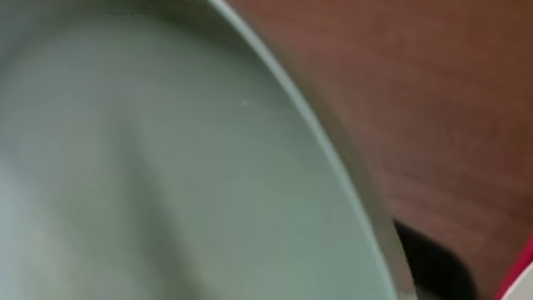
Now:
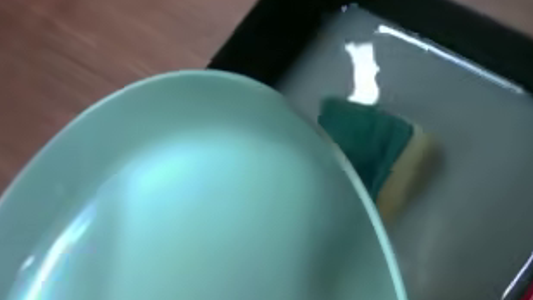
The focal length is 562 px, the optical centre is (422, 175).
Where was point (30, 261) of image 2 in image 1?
out of view
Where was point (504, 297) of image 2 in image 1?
out of view
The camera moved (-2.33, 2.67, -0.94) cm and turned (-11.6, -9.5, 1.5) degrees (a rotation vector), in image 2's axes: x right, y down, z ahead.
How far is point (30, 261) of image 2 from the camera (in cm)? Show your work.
Same point in image 1: out of view, so can't triangulate
Estimated depth: about 15.6 cm
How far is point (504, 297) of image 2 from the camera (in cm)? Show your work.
Same point in image 1: out of view, so can't triangulate
Estimated depth: about 24.0 cm
